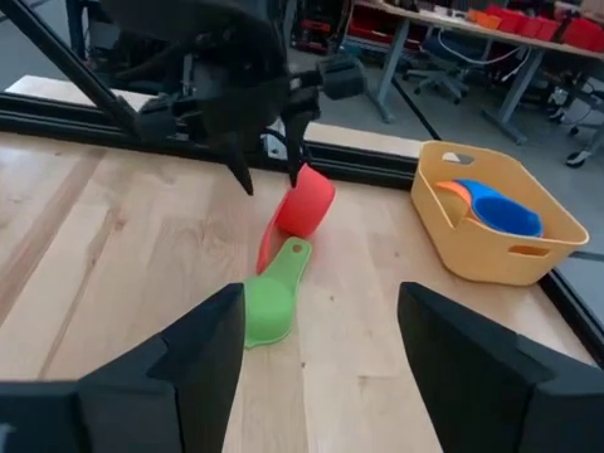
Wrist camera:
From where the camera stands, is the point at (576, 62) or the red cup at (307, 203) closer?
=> The red cup at (307, 203)
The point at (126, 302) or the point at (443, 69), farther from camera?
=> The point at (443, 69)
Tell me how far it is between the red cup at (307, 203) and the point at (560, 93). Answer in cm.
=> About 440 centimetres
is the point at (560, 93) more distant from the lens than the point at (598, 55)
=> Yes
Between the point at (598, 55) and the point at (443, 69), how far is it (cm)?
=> About 125 centimetres
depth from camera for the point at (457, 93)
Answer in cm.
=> About 382 centimetres
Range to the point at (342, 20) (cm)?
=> About 394 centimetres
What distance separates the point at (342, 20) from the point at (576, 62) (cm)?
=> About 201 centimetres
